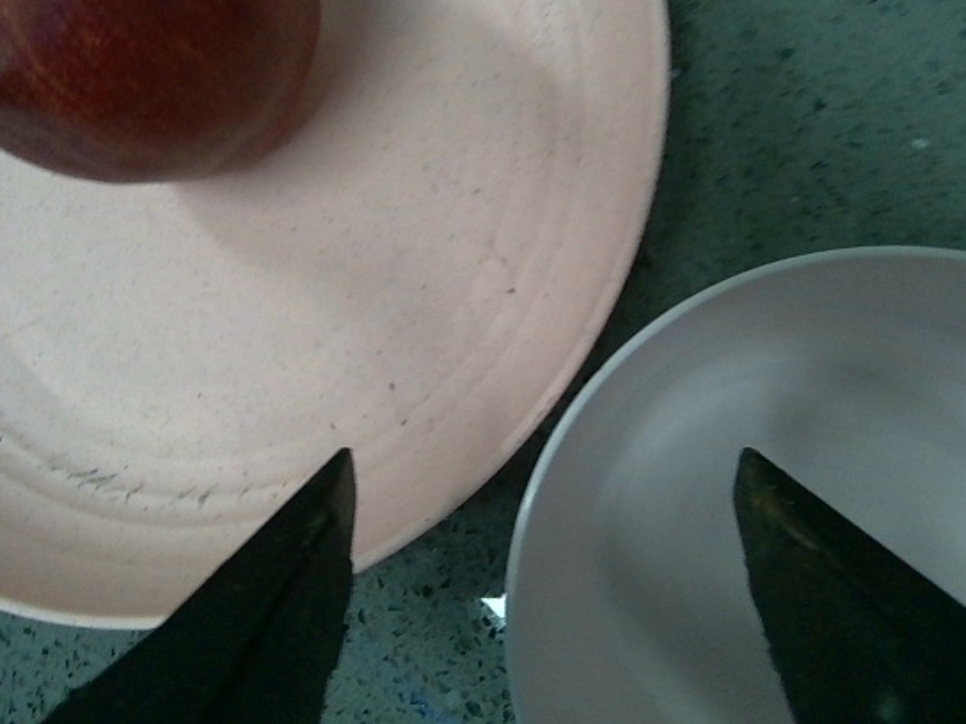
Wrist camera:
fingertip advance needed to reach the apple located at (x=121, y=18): 4.3 cm.
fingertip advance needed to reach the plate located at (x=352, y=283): 7.4 cm.
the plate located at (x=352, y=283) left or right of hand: Left.
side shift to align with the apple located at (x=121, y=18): Left 6.4 cm.
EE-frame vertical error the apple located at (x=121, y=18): Up 5.4 cm.
